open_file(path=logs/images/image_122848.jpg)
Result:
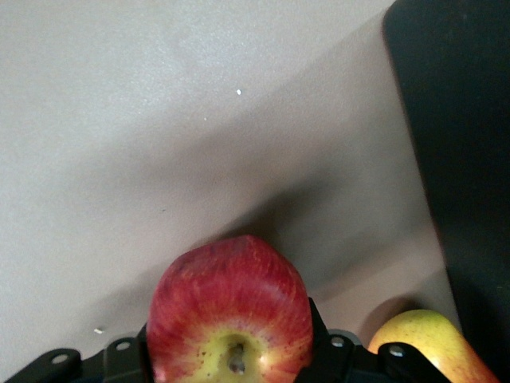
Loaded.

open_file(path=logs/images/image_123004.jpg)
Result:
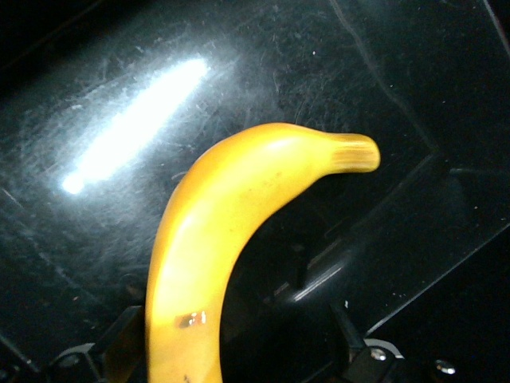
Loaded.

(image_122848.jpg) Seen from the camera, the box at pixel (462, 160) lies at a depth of 0.127 meters.
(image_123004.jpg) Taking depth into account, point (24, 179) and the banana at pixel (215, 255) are 0.096 meters apart.
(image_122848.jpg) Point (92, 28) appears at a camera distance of 0.130 meters.
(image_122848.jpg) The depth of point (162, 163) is 0.147 meters.
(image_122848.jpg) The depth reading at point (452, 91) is 0.117 meters.
